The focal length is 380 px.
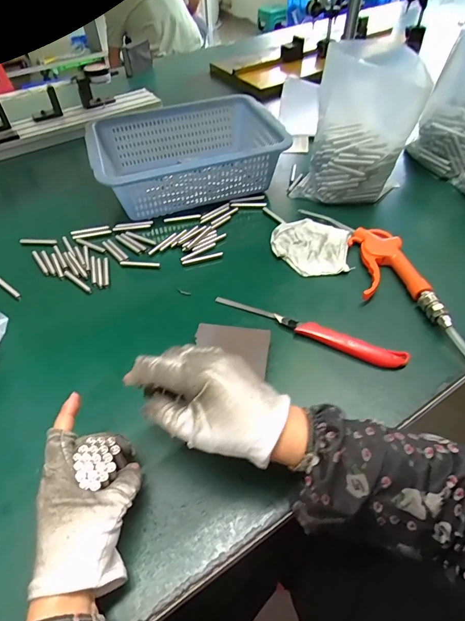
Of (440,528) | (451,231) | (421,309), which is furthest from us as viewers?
(451,231)

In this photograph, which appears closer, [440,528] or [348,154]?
[440,528]

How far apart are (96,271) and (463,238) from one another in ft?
1.98

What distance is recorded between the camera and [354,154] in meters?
0.56

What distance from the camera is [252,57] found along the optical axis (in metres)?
1.10

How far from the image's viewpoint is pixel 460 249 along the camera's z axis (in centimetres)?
67.0

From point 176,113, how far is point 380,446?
66.6 cm

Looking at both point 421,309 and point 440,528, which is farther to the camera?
point 421,309

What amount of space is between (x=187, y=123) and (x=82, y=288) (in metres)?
0.41

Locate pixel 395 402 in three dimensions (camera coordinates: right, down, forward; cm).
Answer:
(16.7, 9.4, 38.8)

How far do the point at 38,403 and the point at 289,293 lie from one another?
325 mm

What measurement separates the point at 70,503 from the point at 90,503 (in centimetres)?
1.4

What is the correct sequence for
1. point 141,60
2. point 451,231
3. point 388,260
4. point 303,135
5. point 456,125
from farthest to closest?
point 141,60
point 303,135
point 451,231
point 456,125
point 388,260

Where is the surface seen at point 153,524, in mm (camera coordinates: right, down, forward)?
(-66, 180, 321)

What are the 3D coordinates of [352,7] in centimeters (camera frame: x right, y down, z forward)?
(29.9, -75.3, 94.8)

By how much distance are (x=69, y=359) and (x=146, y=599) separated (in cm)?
26.4

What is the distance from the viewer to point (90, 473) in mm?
295

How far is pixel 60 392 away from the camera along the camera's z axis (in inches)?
16.68

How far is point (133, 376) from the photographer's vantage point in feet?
1.00

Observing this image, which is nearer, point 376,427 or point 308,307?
point 376,427

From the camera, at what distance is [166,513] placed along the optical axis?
32.6 centimetres

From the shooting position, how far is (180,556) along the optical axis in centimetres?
30.3

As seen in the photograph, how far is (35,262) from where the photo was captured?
0.56 metres
